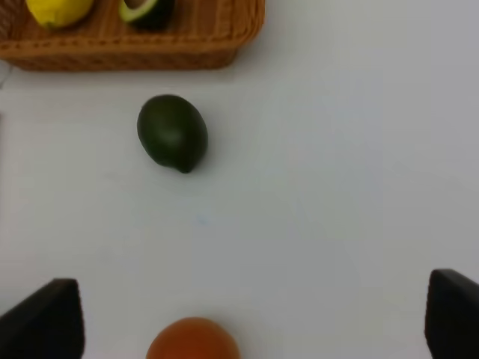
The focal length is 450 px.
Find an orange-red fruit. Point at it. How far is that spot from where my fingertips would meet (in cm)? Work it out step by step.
Where the fingertips would meet: pixel (255, 298), depth ≈ 12.0 cm
Orange-red fruit: pixel (193, 342), depth ≈ 31.2 cm
Ahead = object depth − fingertip depth = 31.2 − 12.0 = 19.2 cm
Right of the fingertips ≈ -3.5 cm
Down from the fingertips ≈ 7.9 cm
Distance = √(ahead² + right² + down²) = √(19.2² + (-3.5)² + 7.9²) = 21.1 cm
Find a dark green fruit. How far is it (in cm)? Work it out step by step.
Location: (173, 132)
Opposite edges: (137, 119), (207, 144)
Apparent size = √((207 − 137)² + (144 − 119)²) = 74 px
Real size ≈ 6.6 cm
Depth = focal length × real size / apparent size = 450 × 6.6 / 74 = 40.1 cm
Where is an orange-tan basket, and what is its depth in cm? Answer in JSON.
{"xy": [135, 54], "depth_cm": 45.0}
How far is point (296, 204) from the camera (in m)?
0.41
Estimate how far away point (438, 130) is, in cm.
44.3
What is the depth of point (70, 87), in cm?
48.7
